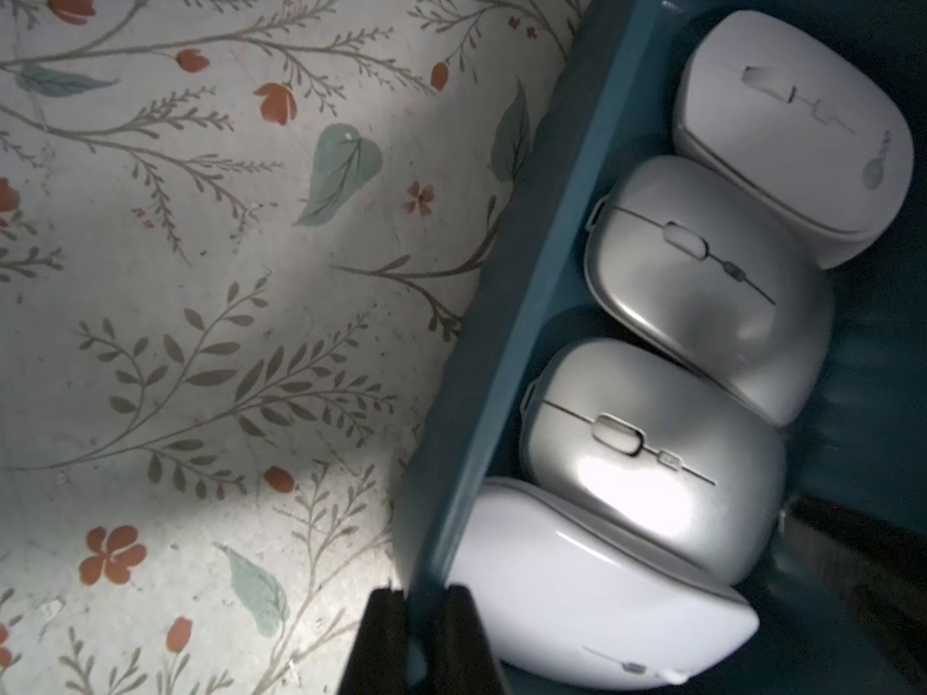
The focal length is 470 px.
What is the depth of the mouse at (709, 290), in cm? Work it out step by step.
True size ~ 5.1 cm
Edge pixels: (666, 354), (765, 209)
Apparent size = sqrt((765 - 666)**2 + (354 - 209)**2) = 176 px
Depth = focal length * true size / apparent size = 470 * 5.1 / 176 = 13.6 cm
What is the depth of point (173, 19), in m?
0.131
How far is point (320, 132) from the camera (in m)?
0.142
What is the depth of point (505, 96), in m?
0.157
